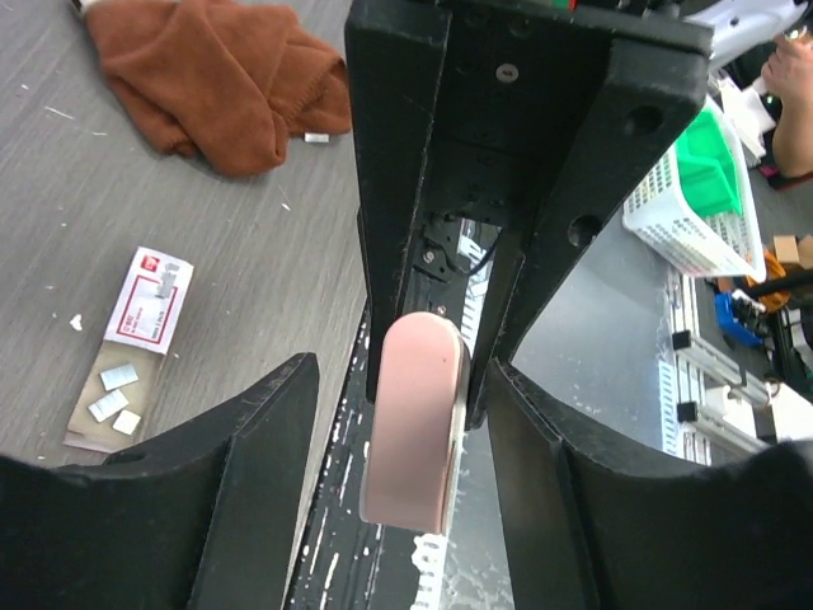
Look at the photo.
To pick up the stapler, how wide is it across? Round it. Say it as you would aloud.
three centimetres
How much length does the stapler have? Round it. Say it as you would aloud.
six centimetres
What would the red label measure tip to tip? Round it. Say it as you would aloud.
seven centimetres
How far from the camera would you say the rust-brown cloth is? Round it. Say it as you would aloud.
thirty-seven centimetres
